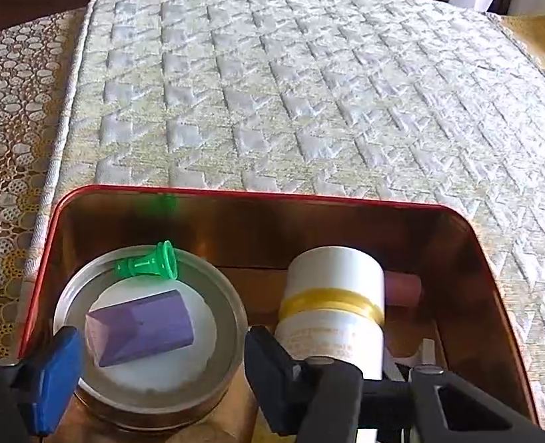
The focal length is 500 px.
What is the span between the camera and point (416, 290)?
240 mm

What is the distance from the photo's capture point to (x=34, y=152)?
0.940 ft

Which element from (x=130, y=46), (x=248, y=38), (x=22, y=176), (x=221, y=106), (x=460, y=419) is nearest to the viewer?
(x=460, y=419)

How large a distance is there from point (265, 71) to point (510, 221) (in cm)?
21.8

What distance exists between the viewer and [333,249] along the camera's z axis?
0.674 ft

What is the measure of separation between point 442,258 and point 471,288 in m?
0.024

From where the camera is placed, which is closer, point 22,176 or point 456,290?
point 456,290

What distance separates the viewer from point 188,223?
0.691 ft

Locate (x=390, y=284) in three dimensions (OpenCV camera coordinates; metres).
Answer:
(0.058, 0.030, 0.239)

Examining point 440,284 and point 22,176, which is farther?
point 22,176

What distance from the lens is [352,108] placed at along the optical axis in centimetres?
37.3

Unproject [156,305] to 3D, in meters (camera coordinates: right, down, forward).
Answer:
(-0.043, 0.032, 0.185)

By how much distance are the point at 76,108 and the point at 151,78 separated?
6.4cm

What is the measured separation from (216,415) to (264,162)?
0.170 m

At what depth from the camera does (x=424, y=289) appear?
0.800 feet

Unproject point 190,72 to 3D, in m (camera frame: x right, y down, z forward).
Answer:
(-0.060, -0.114, 0.367)

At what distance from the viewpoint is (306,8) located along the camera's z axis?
0.483 m

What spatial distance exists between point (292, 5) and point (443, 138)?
0.711ft

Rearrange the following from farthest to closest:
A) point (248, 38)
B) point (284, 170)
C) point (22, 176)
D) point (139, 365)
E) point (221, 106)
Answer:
point (248, 38) → point (221, 106) → point (284, 170) → point (22, 176) → point (139, 365)

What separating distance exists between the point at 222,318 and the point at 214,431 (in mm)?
49

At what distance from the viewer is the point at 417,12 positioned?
1.797 ft

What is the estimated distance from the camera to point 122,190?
19.2cm

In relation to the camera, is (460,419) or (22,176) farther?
(22,176)
